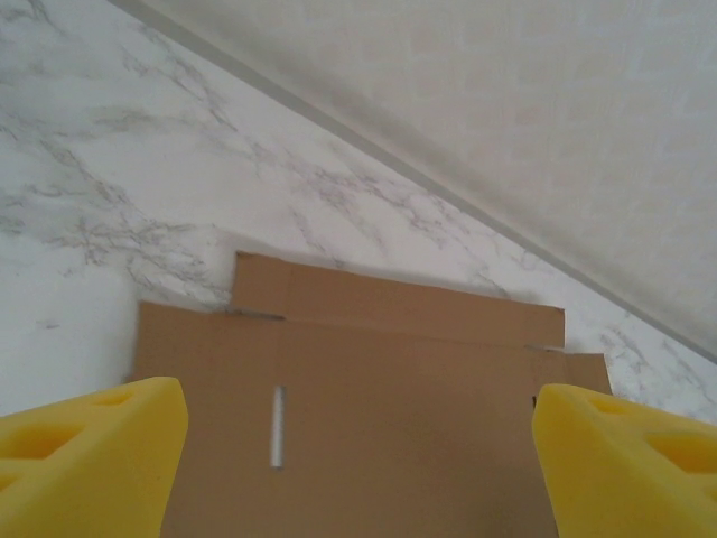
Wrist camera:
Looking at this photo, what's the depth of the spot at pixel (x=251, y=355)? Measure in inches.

12.9 in.

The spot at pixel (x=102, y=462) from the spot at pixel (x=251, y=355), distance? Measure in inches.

10.5 in.

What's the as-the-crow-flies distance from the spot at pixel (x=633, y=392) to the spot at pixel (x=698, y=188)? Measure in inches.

10.3 in.

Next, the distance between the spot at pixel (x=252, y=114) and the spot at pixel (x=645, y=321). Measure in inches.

23.9 in.

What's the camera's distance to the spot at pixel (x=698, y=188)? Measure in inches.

17.9 in.

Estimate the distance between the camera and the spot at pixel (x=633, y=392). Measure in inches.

21.7 in.

